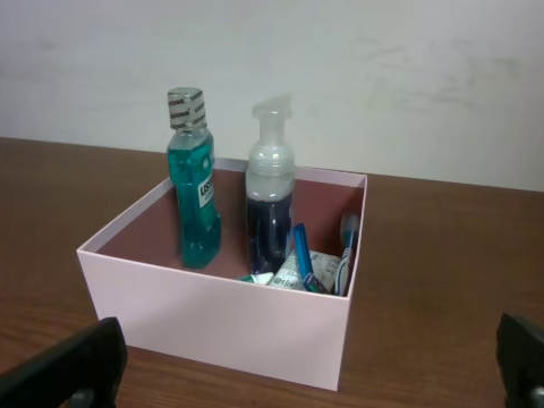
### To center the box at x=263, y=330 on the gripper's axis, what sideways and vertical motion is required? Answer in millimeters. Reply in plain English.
The in-plane displacement from the gripper axis to the box at x=263, y=330 amounts to 27 millimeters left and 113 millimeters down.

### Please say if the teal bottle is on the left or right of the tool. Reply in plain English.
Relative to the end effector, the teal bottle falls on the left.

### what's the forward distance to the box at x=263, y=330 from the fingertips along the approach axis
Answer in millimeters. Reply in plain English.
The along-axis distance from the fingertips to the box works out to 120 millimeters.

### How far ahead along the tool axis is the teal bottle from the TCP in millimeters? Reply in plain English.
The forward distance from the fingertips along the tool axis to the teal bottle is 240 millimeters.

